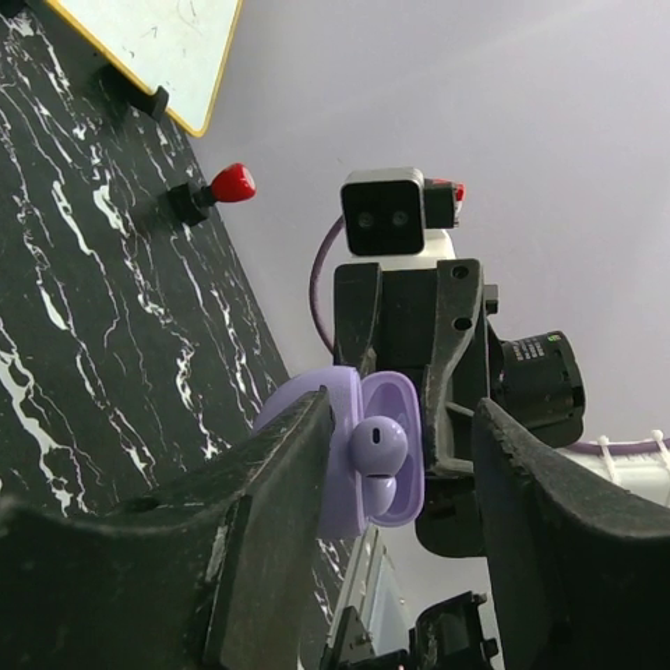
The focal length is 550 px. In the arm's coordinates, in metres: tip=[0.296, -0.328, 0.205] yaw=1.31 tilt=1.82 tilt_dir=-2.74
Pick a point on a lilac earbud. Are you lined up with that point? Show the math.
Lilac earbud: pixel (377, 447)
Spot straight below the gripper: (370, 418)
Offset right in the image ≈ 0.006 m
Offset up in the image ≈ -0.006 m
Image right, in the arm's axes = (cos(yaw), sin(yaw)) = (cos(1.31), sin(1.31)) = (0.258, 0.966)
Image up, in the arm's axes = (-sin(yaw), cos(yaw)) = (-0.966, 0.258)
Move = offset right * image right + offset up * image up = 0.006 * (0.258, 0.966) + (-0.006) * (-0.966, 0.258) = (0.007, 0.004) m
Goal = tip + move = (0.296, -0.328) + (0.007, 0.004) = (0.303, -0.324) m
Distance to move = sqrt(0.007^2 + 0.004^2) = 0.008 m
Lined up (within 0.02 m)? 0.008 < 0.02, so yes
